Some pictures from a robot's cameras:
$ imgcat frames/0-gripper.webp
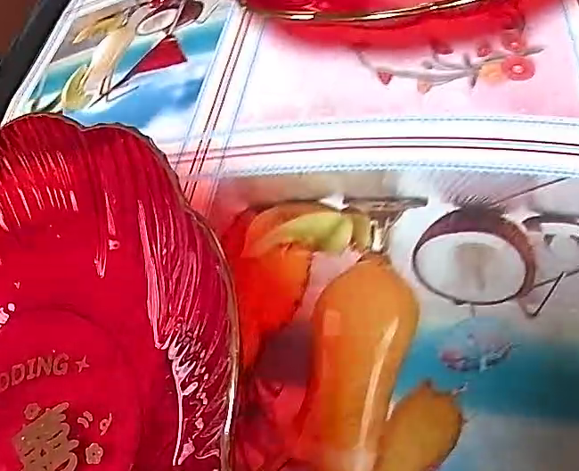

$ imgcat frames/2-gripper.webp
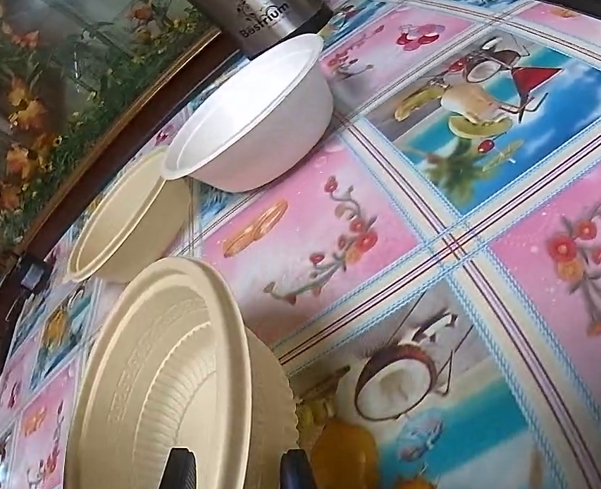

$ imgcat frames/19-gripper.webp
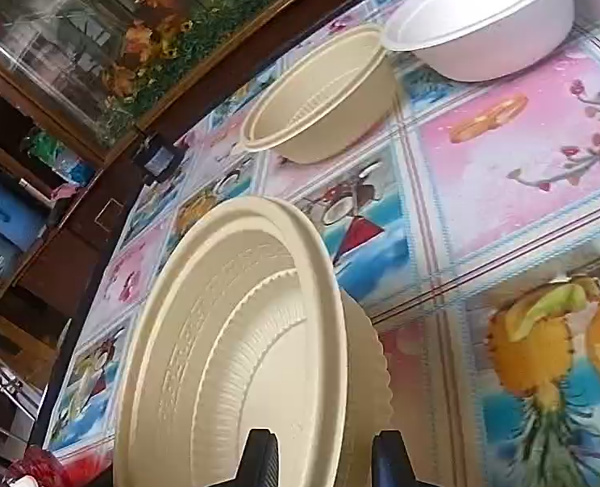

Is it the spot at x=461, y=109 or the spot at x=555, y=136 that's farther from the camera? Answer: the spot at x=461, y=109
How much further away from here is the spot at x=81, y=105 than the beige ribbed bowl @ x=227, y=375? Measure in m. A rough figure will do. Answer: 1.31m
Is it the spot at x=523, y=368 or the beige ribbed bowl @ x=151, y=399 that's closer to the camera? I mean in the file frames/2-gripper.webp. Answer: the spot at x=523, y=368
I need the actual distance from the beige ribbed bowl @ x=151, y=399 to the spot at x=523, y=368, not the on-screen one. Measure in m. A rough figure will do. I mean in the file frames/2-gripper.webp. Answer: 0.17m
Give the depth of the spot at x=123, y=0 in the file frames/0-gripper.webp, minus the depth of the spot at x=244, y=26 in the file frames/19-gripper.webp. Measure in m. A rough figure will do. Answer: -1.01m
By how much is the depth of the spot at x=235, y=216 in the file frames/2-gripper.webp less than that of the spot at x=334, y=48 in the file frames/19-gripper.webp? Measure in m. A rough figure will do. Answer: 0.11m
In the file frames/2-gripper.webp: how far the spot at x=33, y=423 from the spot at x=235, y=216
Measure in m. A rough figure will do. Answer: 0.28m
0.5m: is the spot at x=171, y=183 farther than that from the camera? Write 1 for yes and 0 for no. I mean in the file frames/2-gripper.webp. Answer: 0
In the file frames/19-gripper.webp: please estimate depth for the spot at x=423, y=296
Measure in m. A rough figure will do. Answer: 0.22m
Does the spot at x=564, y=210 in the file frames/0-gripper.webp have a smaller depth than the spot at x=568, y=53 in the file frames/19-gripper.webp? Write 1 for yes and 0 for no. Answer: 1
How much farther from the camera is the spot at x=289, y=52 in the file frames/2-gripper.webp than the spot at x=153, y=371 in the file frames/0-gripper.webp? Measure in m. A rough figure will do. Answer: 0.17m
